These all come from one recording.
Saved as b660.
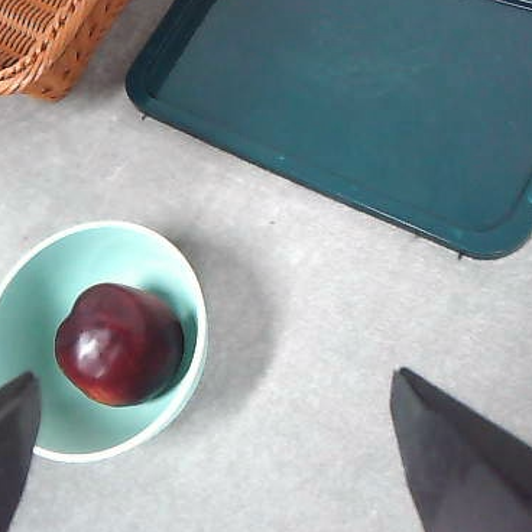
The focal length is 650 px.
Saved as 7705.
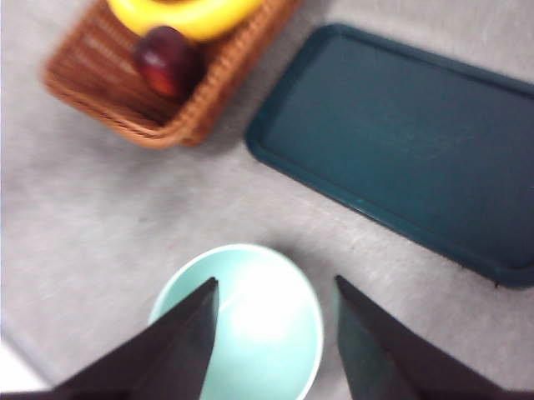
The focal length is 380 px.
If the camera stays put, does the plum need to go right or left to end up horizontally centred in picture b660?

right

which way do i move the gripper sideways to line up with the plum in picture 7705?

left

